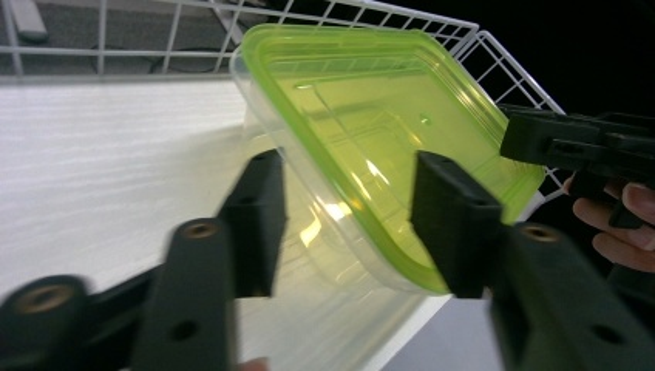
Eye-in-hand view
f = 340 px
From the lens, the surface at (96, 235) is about 10.8 inches away.
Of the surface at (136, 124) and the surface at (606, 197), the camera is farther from the surface at (136, 124).
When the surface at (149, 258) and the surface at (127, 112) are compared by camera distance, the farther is the surface at (127, 112).
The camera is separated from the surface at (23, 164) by 10.8 inches.
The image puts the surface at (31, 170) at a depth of 10.8 inches.
